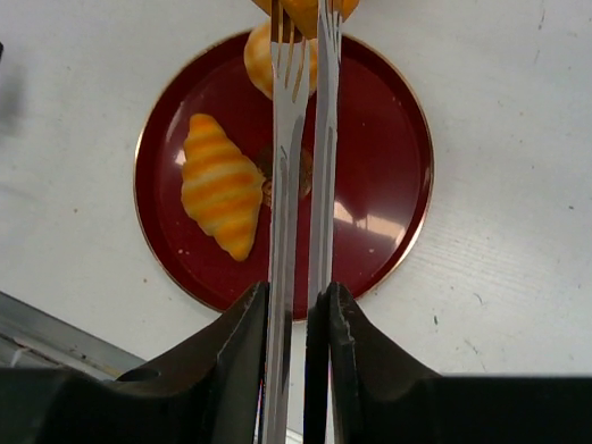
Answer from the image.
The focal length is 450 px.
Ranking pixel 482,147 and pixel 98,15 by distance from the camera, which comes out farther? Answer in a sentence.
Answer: Pixel 98,15, it's more distant.
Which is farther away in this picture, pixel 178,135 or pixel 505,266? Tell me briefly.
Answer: Farther: pixel 178,135
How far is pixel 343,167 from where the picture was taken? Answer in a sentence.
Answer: It's roughly 17.8 in from the lens.
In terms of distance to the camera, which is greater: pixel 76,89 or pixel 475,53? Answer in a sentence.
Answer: Pixel 76,89 sits farther back.
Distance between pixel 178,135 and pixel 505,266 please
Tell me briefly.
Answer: Approximately 14.2 in.
